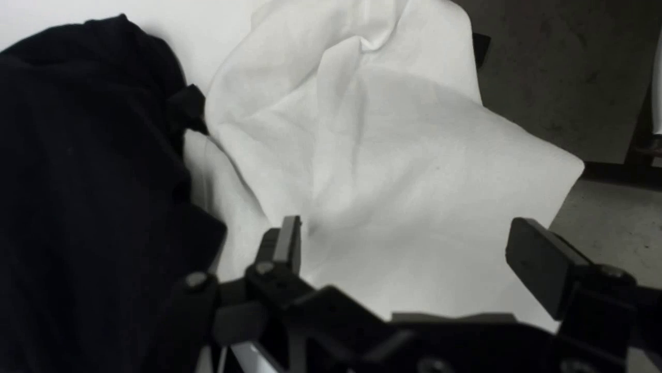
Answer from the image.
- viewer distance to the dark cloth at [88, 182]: 20.5 cm
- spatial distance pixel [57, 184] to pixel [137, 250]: 6.1 cm
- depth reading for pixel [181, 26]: 28.5 cm
